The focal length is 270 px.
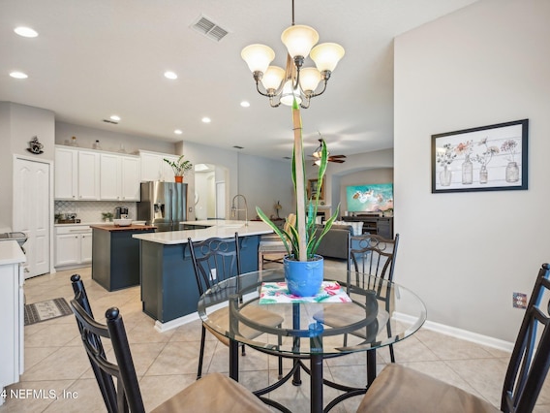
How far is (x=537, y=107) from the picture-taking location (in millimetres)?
1905

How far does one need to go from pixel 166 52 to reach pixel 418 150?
9.06 feet

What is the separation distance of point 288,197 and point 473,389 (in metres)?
8.39

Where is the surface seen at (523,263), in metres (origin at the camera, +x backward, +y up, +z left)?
(-1.98, -0.42, -1.86)

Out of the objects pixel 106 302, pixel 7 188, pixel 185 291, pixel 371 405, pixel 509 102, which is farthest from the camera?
pixel 7 188

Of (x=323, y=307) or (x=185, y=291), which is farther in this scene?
(x=185, y=291)

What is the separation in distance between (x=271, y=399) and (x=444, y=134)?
240 centimetres

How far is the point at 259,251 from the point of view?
3454mm

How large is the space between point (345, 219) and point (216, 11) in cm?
781

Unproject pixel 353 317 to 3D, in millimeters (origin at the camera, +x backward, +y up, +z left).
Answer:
(-1226, -508, -363)

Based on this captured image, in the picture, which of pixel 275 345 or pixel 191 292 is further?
pixel 191 292

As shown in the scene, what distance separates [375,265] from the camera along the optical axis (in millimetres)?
4997

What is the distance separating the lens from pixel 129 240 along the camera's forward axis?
3784mm

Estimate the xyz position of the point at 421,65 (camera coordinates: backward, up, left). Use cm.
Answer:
(-243, 129, -134)

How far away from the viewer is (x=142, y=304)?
2.97 metres

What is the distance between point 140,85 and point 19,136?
231 centimetres

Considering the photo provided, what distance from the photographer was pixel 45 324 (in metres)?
2.69

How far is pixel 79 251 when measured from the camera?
5001 mm

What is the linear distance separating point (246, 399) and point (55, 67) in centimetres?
402

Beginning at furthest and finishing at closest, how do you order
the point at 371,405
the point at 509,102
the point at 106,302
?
1. the point at 106,302
2. the point at 509,102
3. the point at 371,405

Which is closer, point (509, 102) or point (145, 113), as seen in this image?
point (509, 102)

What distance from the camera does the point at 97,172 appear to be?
209 inches

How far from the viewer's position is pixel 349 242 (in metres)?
2.17
